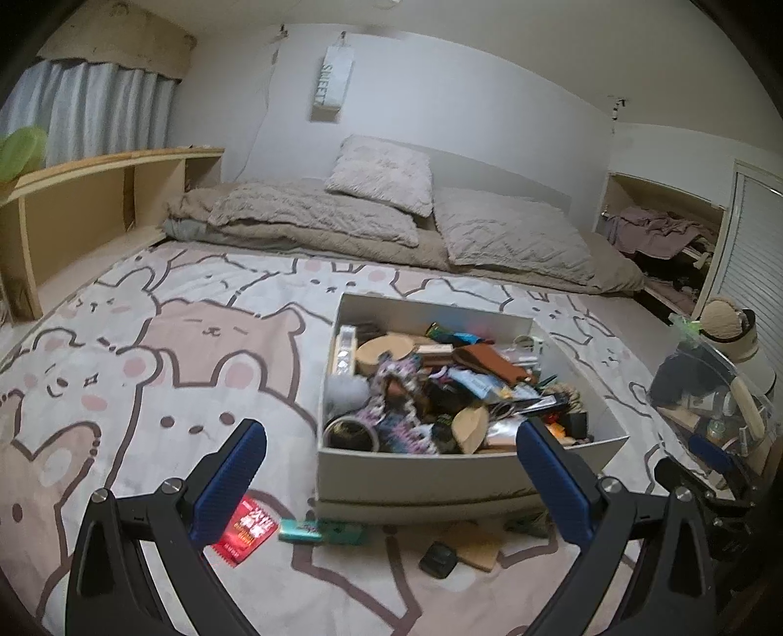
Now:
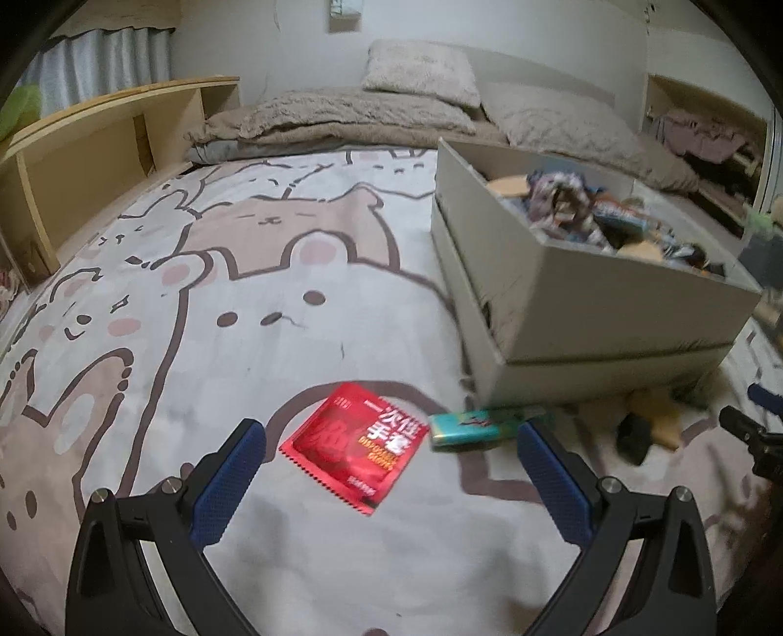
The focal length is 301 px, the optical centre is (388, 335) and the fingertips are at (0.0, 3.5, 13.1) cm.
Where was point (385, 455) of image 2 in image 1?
[248, 536]
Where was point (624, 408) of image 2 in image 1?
[441, 534]
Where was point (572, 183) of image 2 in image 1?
[401, 373]
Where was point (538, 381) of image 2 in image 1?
[351, 513]
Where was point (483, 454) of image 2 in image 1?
[311, 548]
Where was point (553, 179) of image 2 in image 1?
[386, 369]
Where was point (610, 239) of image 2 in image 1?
[449, 406]
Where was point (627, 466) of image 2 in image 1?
[428, 578]
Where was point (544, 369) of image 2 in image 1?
[350, 507]
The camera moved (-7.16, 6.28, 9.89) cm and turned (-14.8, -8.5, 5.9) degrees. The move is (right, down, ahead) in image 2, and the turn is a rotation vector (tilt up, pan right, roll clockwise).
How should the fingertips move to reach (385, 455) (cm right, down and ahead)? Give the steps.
Same point in image 1: (248, 536)
Lens distortion: too large to triangulate
Depth ≈ 15.6 cm
Right of the camera ≈ -0.1 cm
Down from the camera ≈ 6.6 cm
Offset = (right, down, depth) - fingertips = (-0.1, 6.6, 15.6) - (0.0, 3.5, 13.1) = (-0.1, 3.1, 2.5) cm
Between the fingers? no
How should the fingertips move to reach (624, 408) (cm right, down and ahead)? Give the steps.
Same point in image 1: (441, 534)
Lens distortion: too large to triangulate
Depth ≈ 16.9 cm
Right of the camera ≈ 17.7 cm
Down from the camera ≈ 5.5 cm
Offset = (right, down, depth) - fingertips = (17.7, 5.5, 16.9) - (0.0, 3.5, 13.1) = (17.7, 2.0, 3.8) cm
Between the fingers? no
